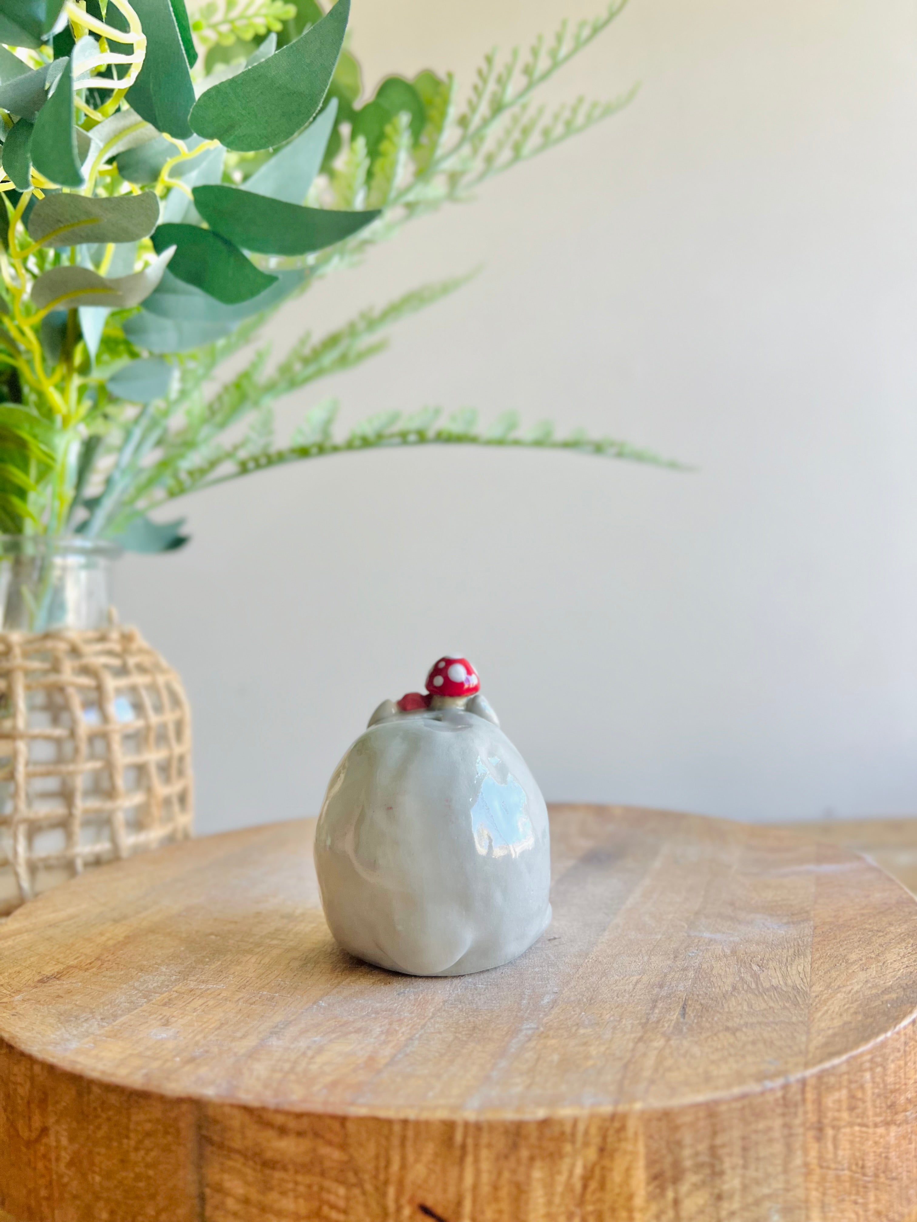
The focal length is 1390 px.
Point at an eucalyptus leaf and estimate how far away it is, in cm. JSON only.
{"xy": [275, 220], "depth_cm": 36.2}
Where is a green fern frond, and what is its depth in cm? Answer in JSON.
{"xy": [422, 434], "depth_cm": 46.8}
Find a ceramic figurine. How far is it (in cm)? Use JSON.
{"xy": [435, 836], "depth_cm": 34.3}
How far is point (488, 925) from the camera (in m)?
0.344
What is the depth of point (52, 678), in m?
0.442
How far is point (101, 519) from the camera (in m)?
0.485
